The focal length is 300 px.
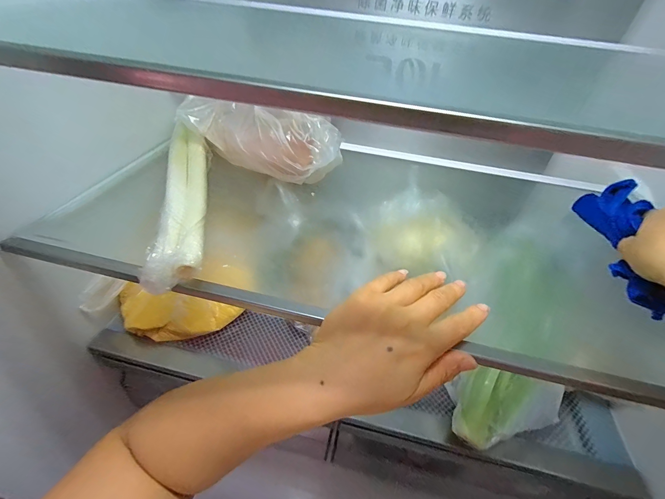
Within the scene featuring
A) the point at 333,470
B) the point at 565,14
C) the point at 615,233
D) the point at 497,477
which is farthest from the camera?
the point at 565,14

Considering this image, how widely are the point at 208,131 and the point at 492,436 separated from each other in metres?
0.486

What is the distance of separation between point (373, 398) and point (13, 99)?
1.169 ft

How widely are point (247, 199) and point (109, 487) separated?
31.8 cm

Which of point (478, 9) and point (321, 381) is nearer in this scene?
point (321, 381)

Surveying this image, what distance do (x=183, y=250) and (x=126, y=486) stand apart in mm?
185

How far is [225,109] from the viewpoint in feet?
1.282

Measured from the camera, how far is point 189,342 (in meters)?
0.419

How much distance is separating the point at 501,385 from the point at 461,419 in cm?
5.8

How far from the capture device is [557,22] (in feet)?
2.133

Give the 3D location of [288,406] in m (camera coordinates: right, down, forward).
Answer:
(-0.031, 0.109, 0.211)

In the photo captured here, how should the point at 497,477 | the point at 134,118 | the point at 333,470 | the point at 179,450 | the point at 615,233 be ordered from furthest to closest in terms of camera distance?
the point at 333,470 > the point at 497,477 > the point at 134,118 > the point at 615,233 > the point at 179,450

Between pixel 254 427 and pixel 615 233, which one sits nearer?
pixel 254 427

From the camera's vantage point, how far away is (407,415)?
0.372 m

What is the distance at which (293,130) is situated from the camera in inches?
14.20

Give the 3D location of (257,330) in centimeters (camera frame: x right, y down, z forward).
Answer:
(-11.0, 11.9, 44.8)

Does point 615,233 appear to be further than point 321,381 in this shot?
Yes

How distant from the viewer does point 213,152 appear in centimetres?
42.7

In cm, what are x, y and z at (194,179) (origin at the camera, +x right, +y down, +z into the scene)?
(-16.1, -8.2, 35.7)

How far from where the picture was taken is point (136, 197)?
1.403 ft

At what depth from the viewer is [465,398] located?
1.096ft

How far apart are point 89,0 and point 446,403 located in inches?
26.02

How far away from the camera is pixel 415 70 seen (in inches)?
16.54
